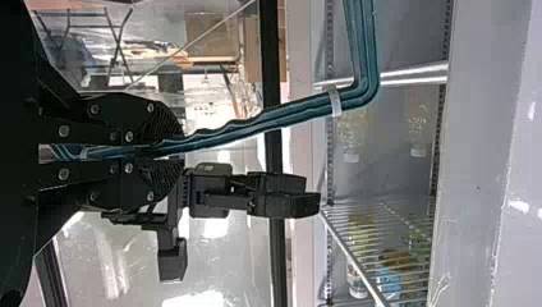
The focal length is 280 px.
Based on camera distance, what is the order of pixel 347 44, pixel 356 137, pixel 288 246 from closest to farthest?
pixel 356 137 < pixel 347 44 < pixel 288 246

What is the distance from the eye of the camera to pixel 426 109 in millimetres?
550

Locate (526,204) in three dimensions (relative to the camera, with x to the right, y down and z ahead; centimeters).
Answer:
(12.1, 2.5, 13.1)

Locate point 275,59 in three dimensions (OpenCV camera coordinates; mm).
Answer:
(10, -204, 608)

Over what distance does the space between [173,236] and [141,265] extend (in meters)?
0.422

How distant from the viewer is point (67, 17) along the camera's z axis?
1.888 ft

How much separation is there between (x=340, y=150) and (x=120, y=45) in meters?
0.550

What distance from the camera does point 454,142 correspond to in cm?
15.5

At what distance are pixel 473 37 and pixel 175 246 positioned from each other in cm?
36.4

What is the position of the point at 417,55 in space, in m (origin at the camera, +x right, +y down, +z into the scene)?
(0.335, -0.222, 0.632)

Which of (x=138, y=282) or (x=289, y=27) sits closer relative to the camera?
(x=289, y=27)

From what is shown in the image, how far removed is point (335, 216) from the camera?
645 millimetres

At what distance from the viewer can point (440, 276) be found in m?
0.174

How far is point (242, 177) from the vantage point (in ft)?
1.181

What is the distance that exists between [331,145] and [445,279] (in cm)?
50.2

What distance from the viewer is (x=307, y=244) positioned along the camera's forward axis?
0.709 meters

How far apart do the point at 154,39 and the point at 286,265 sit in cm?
62.8

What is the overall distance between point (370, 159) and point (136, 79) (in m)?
0.578

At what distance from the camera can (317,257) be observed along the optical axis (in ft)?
2.357

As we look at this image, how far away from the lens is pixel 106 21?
58.6 cm

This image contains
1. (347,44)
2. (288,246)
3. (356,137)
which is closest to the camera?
(356,137)

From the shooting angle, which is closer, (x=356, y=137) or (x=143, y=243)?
(x=356, y=137)

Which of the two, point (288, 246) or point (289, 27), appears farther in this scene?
point (288, 246)
